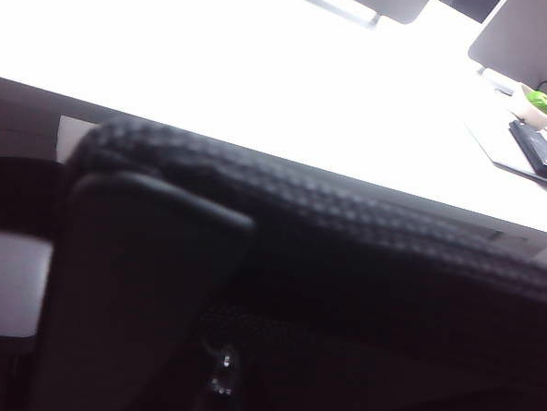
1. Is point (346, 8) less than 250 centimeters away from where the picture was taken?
Yes
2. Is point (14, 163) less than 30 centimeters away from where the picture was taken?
No
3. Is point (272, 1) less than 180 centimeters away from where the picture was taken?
Yes
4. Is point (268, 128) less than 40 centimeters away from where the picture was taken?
No
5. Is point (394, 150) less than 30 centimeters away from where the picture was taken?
No
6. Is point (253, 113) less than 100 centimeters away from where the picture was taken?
Yes
